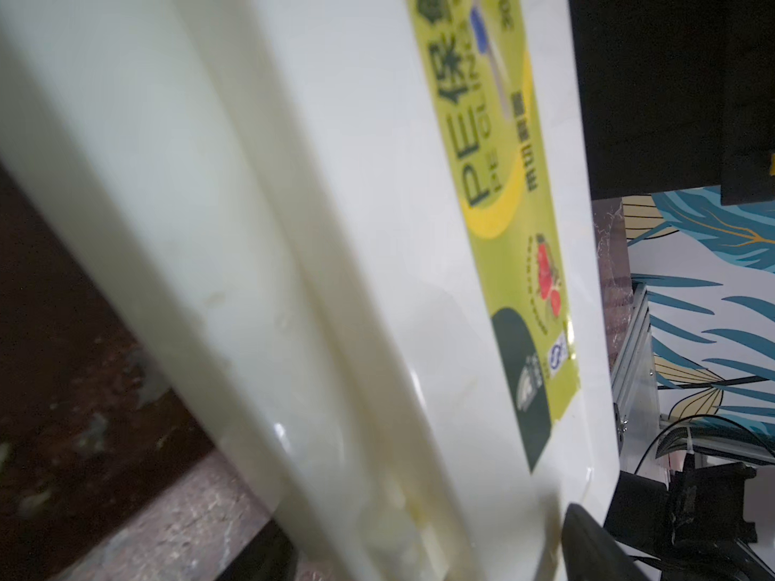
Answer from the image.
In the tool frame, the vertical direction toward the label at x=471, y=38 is up.
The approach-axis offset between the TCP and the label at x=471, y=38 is 1 centimetre.
